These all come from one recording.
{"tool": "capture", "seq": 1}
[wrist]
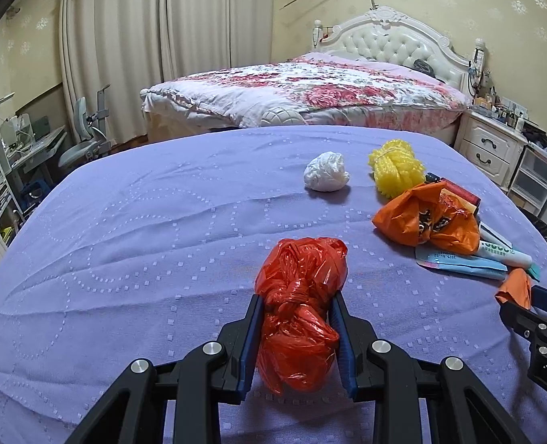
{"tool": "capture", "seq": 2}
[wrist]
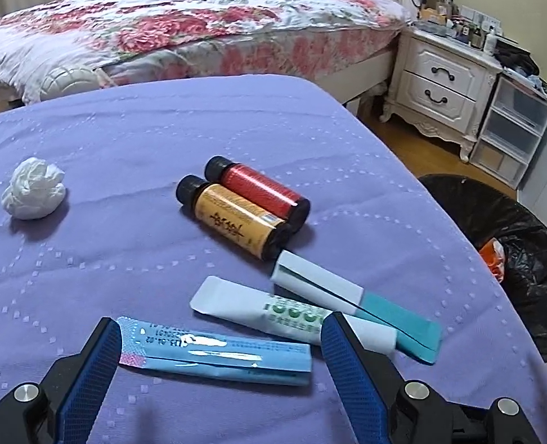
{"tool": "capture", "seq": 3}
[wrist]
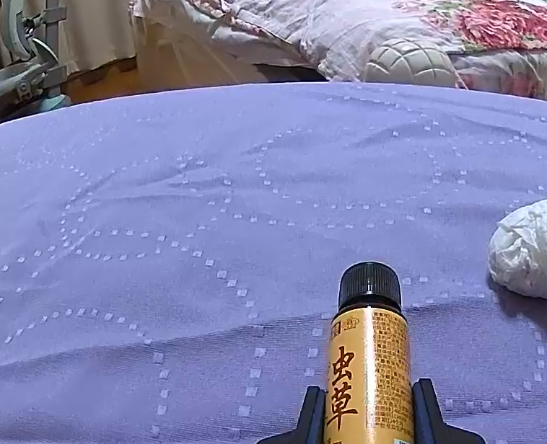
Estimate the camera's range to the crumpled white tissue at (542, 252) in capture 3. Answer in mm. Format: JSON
{"answer_mm": 139}

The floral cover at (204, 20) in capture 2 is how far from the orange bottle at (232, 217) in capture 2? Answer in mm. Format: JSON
{"answer_mm": 652}

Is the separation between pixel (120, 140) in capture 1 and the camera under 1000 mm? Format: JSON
{"answer": false}

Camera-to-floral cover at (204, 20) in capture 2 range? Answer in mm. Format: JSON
{"answer_mm": 650}

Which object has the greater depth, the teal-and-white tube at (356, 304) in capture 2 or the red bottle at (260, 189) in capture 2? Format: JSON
{"answer": "red bottle"}

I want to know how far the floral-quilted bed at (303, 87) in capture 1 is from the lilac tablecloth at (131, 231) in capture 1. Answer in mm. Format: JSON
{"answer_mm": 649}

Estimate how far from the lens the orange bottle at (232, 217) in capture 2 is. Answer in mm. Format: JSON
{"answer_mm": 181}

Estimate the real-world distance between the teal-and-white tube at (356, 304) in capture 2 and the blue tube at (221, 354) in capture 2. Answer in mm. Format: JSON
{"answer_mm": 67}

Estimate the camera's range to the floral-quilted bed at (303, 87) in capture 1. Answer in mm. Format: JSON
{"answer_mm": 659}

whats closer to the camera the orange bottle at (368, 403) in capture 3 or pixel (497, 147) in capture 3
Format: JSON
{"answer": "orange bottle at (368, 403) in capture 3"}

